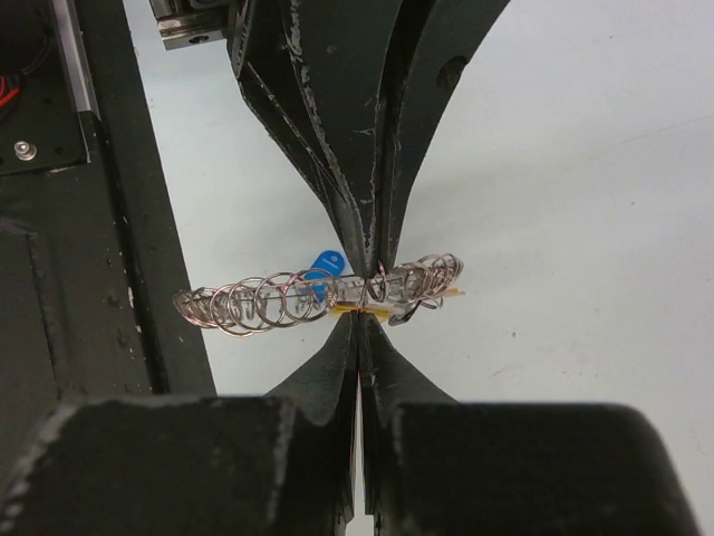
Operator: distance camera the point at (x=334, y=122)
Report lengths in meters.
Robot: Maybe 0.101 meters.
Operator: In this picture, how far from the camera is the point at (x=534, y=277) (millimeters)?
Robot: It's about 387 millimeters away.
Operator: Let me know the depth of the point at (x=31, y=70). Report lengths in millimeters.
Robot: The camera is 325 millimeters from the point at (x=31, y=70).
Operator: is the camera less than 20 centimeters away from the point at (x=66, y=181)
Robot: no
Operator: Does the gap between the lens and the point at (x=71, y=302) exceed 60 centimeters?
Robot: no
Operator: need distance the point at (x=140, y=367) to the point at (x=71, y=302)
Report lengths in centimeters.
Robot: 6.8 centimeters
